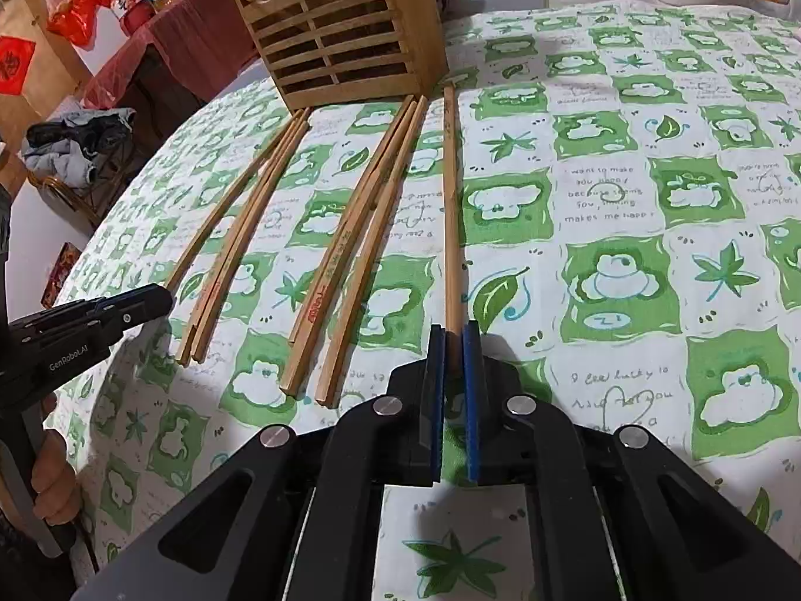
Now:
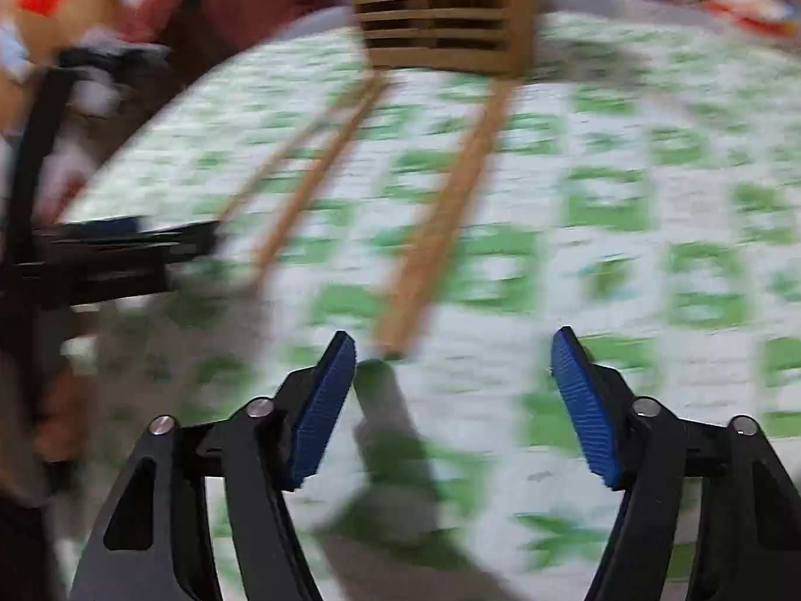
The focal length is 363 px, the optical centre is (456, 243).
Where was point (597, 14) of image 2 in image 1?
[520, 8]
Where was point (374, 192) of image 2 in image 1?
[285, 241]
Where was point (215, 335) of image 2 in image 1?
[172, 390]
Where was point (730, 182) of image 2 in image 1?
[651, 160]
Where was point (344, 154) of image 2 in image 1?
[264, 207]
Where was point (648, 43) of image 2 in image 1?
[568, 27]
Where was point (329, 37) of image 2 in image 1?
[263, 84]
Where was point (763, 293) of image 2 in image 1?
[692, 284]
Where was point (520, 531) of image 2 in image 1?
[413, 558]
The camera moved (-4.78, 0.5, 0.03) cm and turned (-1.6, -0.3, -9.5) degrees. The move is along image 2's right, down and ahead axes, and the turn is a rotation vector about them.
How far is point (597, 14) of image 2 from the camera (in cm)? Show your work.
In image 1: (520, 8)
Lens distortion: too large to triangulate
Estimated depth ≈ 35.2 cm
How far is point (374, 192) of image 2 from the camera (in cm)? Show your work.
In image 1: (285, 241)
Lens distortion: too large to triangulate
Estimated depth ≈ 18.4 cm
